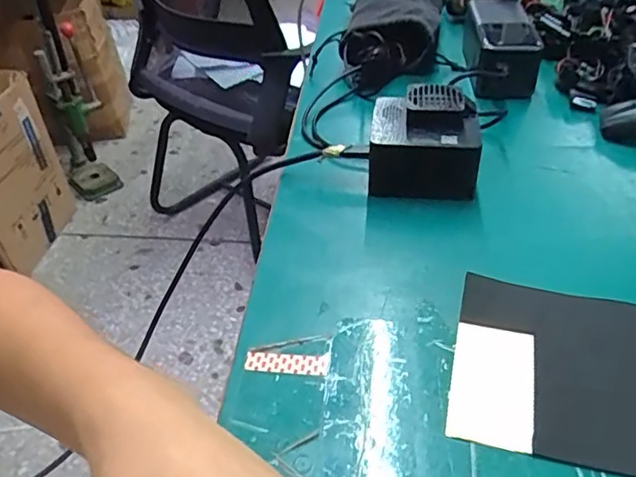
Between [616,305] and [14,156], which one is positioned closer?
[616,305]

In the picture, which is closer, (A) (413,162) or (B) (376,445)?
(B) (376,445)

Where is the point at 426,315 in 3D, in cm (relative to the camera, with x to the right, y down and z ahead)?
(6.3, 4.4, 33.0)

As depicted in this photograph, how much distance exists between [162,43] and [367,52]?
0.801 m

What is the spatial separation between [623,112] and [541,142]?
71 millimetres

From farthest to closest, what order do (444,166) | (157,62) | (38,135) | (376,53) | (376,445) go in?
(38,135) > (157,62) > (376,53) > (444,166) > (376,445)

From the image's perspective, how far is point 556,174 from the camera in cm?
43.4

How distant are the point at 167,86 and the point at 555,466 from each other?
1121 mm

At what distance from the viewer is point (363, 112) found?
536 mm

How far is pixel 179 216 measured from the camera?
1.544m

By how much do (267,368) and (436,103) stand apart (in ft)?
0.739

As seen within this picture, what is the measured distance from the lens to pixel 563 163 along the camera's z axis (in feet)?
1.468

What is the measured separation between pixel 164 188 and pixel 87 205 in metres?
0.217

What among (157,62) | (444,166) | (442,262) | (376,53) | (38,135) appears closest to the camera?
(442,262)

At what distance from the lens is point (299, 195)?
438 mm

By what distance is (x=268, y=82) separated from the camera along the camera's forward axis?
3.560 feet

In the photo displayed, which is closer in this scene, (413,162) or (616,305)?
(616,305)

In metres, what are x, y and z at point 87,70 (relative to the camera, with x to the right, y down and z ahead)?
(-0.650, -0.474, 1.604)

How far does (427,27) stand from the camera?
560 mm

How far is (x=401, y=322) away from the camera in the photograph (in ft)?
1.066

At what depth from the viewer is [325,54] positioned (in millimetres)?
607

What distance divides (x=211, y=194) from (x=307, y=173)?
47.45 inches

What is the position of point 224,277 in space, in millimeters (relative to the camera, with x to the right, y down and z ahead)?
(-227, 95, 1381)
